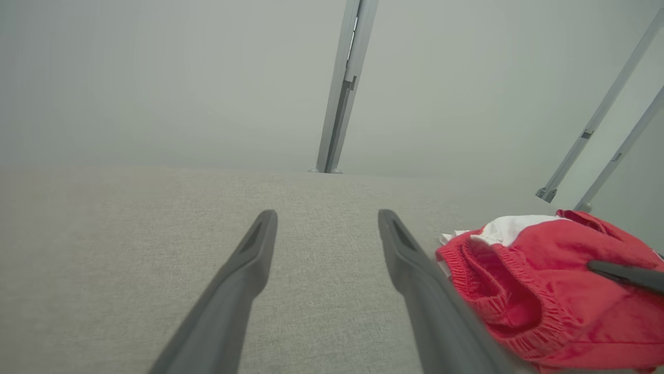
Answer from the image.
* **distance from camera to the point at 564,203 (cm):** 105.0
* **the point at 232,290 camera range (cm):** 6.7
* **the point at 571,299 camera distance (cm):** 19.7
